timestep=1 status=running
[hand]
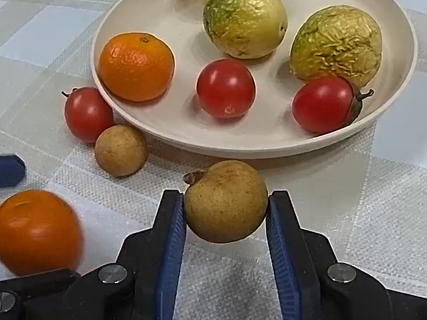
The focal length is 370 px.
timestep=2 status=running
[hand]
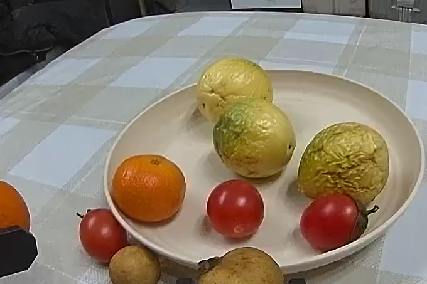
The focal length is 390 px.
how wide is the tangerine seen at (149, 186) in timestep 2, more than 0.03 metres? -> yes
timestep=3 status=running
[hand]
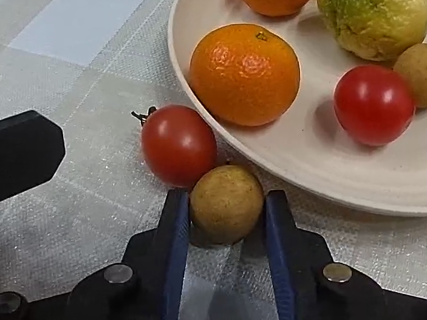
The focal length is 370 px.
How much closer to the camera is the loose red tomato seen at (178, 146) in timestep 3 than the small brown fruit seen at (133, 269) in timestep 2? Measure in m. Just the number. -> 0.054
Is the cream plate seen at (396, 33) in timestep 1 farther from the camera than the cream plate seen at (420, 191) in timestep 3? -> yes
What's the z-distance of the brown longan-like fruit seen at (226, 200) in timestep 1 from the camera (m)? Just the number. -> 0.109
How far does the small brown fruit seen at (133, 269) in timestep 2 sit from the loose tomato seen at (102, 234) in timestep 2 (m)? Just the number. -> 0.031
